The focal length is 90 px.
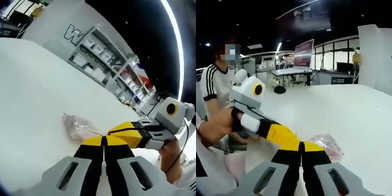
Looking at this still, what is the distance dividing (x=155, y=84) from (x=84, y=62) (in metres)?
4.139

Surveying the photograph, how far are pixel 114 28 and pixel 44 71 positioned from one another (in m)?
3.300

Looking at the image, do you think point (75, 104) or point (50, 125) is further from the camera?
point (75, 104)

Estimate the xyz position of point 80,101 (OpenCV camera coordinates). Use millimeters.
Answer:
(-68, 13, 327)

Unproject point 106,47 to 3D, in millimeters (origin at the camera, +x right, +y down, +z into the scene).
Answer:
(280, -1837, 2763)

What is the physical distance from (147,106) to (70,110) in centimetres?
537.4

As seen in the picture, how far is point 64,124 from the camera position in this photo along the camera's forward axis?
0.169 metres

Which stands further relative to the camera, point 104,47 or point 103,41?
point 104,47

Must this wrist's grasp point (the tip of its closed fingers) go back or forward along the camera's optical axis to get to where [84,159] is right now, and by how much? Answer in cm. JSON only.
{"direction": "back", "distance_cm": 6.6}

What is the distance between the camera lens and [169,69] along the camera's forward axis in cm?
244.2

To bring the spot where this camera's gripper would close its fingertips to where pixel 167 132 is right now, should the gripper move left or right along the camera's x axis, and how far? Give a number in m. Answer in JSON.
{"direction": "right", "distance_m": 0.131}

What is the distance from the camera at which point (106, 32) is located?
7.882 feet

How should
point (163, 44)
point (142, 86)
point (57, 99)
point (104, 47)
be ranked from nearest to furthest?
point (57, 99) → point (163, 44) → point (104, 47) → point (142, 86)

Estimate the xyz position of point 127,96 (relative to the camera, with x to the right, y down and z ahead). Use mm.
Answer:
(1412, -90, 4036)

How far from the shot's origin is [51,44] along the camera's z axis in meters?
1.960

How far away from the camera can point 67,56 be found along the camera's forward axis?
2.424 meters

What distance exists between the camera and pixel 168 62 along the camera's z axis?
86.54 inches

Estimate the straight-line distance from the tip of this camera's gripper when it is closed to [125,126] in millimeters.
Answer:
43

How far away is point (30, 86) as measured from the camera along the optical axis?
17.6 cm

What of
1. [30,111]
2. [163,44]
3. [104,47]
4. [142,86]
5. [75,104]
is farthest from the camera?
[142,86]

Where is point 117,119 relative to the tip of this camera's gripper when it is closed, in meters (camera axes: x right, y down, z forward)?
(0.098, 0.065, 0.315)

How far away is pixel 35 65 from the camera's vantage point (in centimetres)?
28.0

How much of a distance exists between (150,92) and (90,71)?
387.0cm

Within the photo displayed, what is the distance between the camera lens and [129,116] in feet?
2.404

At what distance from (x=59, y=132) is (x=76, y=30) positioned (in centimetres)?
292.5

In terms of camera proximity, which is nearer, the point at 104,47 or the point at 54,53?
the point at 54,53

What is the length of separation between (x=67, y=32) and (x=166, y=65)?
372.4cm
